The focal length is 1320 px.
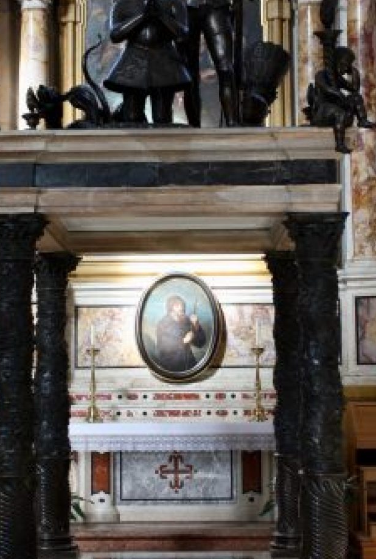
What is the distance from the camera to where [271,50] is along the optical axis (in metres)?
9.30

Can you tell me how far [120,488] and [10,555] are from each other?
5.59 meters

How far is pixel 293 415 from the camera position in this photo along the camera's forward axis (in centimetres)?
1071

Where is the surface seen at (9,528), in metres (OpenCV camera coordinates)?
(-1.18, 1.64, 8.75)

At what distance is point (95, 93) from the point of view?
31.0 feet

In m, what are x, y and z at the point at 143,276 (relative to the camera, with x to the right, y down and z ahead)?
(-0.49, -0.03, 14.76)

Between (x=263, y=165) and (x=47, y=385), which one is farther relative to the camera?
(x=47, y=385)

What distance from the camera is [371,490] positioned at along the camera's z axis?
45.0 feet

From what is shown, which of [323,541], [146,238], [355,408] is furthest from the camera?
[355,408]

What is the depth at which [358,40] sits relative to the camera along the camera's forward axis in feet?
48.1

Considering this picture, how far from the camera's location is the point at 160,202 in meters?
8.86

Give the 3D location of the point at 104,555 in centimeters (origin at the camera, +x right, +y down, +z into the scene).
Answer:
(-68, 224, 1082)

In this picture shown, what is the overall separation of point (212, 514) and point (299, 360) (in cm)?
436

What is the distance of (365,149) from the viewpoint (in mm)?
14448

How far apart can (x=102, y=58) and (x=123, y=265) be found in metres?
2.55

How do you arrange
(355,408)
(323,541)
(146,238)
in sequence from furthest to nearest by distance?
(355,408) → (146,238) → (323,541)

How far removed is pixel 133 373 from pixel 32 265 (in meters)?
5.85

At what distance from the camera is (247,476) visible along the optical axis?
14.3 meters

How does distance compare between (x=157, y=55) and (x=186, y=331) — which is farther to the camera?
(x=186, y=331)

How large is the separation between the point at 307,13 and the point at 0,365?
764cm

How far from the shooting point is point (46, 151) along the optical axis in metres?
8.84

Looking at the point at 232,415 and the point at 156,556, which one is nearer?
the point at 156,556

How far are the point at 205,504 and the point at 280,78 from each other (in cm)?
627
